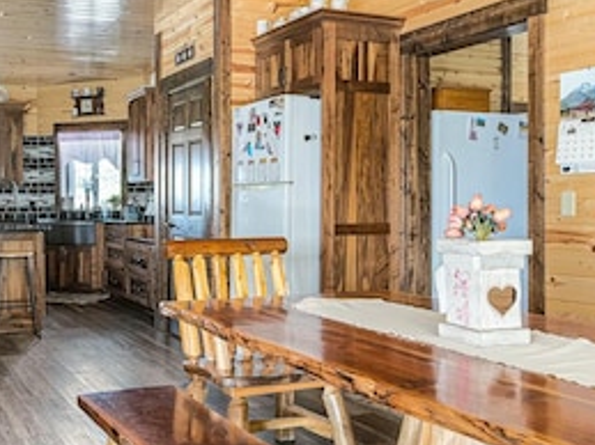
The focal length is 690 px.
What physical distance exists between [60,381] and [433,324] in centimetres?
287

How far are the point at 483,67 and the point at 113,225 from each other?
171 inches

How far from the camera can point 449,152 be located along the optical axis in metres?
4.89

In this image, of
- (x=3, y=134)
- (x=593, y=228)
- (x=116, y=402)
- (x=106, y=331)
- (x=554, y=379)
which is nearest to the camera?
(x=554, y=379)

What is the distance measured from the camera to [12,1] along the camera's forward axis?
17.5ft

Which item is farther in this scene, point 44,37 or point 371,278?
point 44,37

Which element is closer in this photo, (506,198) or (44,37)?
(506,198)

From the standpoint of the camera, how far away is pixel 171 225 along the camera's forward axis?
6.12 meters

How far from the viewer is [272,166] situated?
4.75 meters

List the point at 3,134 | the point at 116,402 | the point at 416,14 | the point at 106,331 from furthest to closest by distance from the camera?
the point at 3,134, the point at 106,331, the point at 416,14, the point at 116,402

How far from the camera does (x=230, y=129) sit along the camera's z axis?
5299mm

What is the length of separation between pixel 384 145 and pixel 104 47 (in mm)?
3683

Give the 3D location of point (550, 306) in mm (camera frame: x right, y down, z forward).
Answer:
(1263, 434, 3944)

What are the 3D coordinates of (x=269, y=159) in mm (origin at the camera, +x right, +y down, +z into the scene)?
(-216, -433, 4772)

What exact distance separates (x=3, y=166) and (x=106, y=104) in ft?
5.21

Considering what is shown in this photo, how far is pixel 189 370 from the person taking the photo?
282 centimetres

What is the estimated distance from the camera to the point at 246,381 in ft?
9.28

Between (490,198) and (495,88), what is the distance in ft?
4.94

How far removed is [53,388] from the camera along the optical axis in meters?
4.15

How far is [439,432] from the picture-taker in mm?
2331

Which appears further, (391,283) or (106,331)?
(106,331)

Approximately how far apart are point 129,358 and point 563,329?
3.46 metres

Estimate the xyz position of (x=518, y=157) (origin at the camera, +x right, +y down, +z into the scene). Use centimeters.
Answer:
(146, -46, 517)
